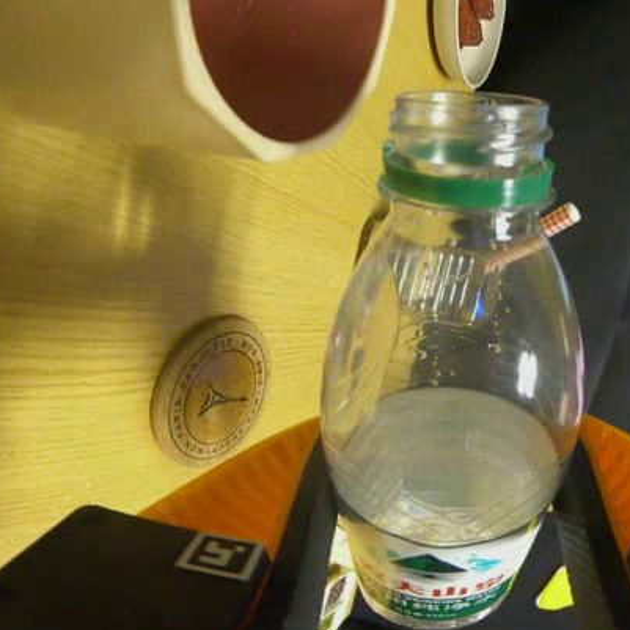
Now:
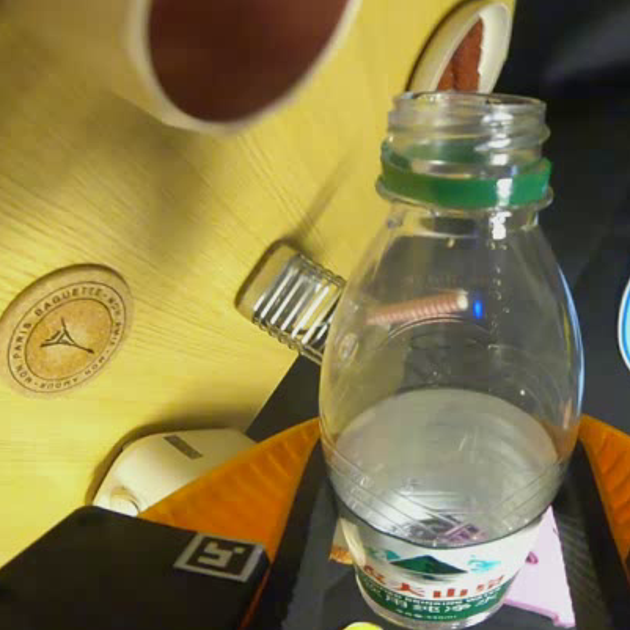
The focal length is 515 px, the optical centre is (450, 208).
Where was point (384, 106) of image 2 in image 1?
[414, 52]
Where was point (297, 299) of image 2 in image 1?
hidden
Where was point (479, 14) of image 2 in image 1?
out of view
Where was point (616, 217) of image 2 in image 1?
out of view
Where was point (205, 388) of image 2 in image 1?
hidden
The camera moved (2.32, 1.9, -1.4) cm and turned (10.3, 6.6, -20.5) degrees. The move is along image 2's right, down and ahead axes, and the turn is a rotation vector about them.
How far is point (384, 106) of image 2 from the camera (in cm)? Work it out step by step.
Same point in image 1: (414, 52)
Lens distortion: too large to triangulate
Depth: about 46.9 cm
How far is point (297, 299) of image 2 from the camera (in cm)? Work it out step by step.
Same point in image 1: hidden, so can't triangulate
Depth: about 37.2 cm
